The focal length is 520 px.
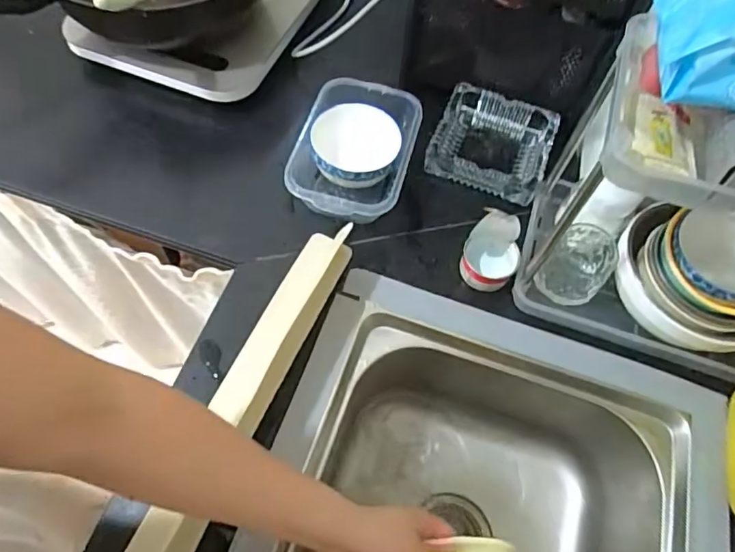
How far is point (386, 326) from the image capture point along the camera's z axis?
23.64 inches

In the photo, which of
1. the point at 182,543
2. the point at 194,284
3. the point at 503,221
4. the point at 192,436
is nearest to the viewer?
the point at 192,436

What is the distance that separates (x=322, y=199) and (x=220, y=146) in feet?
0.748

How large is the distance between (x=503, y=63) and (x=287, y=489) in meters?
0.565

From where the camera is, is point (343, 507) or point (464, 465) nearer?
point (343, 507)

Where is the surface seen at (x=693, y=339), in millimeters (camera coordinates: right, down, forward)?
(343, 67, 547)

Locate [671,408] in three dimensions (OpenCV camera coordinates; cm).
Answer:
(32.2, 14.0, 55.0)

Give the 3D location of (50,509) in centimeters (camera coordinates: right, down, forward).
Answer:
(-30.6, 22.6, 50.3)

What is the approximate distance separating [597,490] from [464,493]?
0.167m

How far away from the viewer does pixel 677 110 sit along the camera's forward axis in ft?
1.471

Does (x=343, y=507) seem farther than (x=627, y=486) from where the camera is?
No

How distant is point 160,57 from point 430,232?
1.407ft

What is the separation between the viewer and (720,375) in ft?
1.826

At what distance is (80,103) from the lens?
2.509 feet

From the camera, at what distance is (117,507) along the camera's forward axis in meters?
0.499

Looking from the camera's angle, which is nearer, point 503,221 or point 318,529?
point 318,529

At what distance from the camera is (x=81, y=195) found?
76.3 cm

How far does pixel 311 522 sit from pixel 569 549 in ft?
1.315

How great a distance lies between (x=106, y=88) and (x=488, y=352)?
0.645m

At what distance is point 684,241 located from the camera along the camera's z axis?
519 mm

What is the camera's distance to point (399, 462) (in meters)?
0.696

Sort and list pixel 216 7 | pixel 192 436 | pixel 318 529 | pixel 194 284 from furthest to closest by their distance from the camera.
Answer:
pixel 194 284 → pixel 216 7 → pixel 318 529 → pixel 192 436

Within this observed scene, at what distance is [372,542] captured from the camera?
1.367 feet
